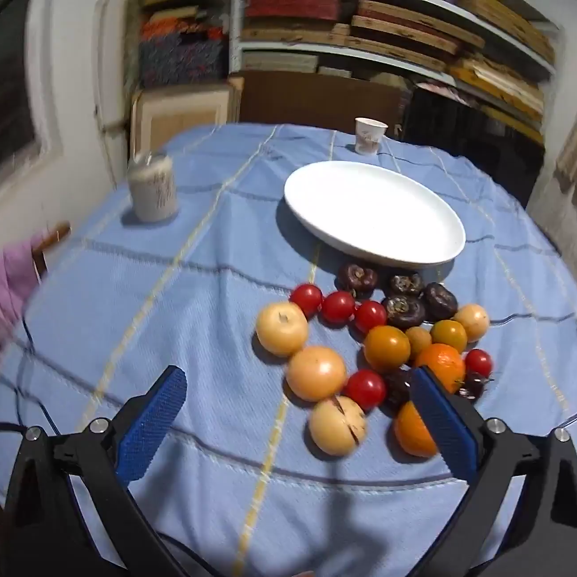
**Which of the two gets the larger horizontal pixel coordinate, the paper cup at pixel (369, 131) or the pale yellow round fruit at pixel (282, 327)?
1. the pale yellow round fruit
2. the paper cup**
2

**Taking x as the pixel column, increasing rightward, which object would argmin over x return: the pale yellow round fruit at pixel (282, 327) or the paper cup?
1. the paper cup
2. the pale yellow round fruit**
2

